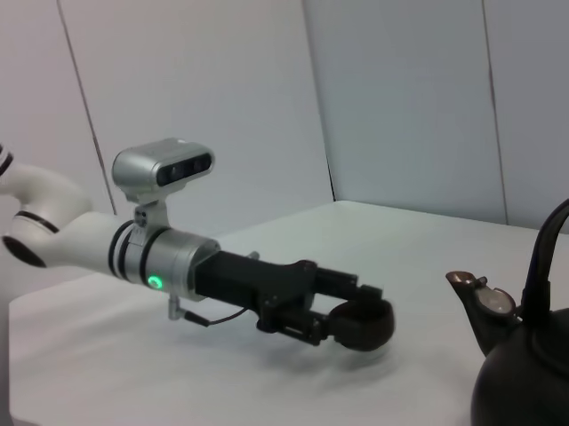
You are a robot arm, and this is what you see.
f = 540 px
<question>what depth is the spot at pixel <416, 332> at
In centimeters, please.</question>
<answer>46.7 centimeters</answer>
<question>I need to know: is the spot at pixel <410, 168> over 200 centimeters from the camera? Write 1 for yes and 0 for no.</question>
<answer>0</answer>
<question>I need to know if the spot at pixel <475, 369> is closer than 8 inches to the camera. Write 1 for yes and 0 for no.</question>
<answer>0</answer>
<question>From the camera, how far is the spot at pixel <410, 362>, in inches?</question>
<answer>16.6 inches</answer>
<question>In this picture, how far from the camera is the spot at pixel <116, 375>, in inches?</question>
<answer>19.2 inches</answer>
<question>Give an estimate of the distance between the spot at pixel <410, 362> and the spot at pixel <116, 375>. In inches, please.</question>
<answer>10.3 inches</answer>
